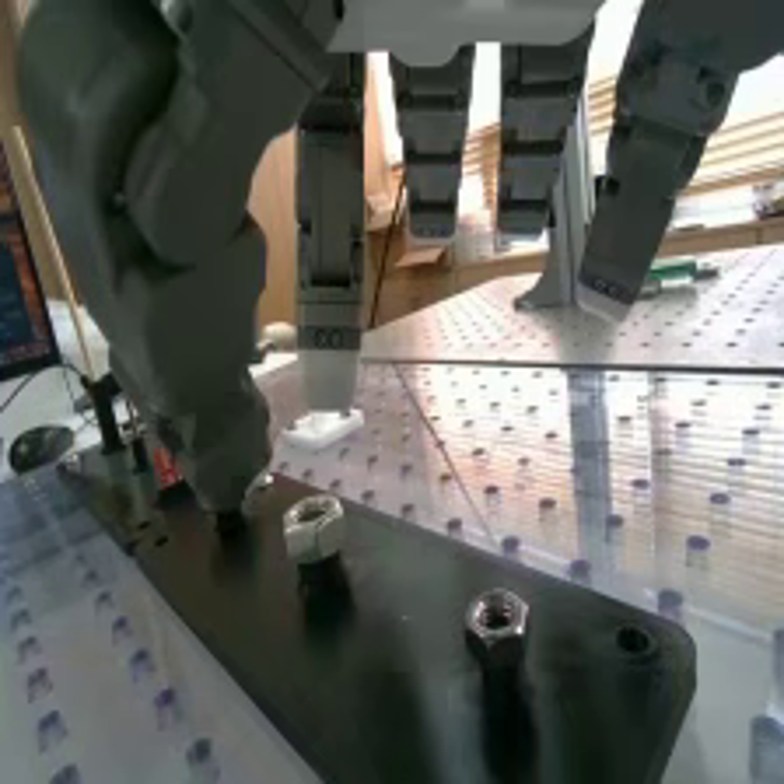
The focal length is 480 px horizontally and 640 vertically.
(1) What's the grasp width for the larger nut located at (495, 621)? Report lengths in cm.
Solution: ~1.1 cm
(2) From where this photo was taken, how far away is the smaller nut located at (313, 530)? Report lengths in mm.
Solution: ~141 mm
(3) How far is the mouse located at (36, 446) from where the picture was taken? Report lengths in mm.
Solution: ~638 mm
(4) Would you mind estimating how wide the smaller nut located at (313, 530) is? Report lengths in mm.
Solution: ~17 mm
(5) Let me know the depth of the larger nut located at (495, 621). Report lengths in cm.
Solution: ~10.3 cm
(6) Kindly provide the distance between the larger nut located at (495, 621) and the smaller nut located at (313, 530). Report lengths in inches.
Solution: ~2.4 in
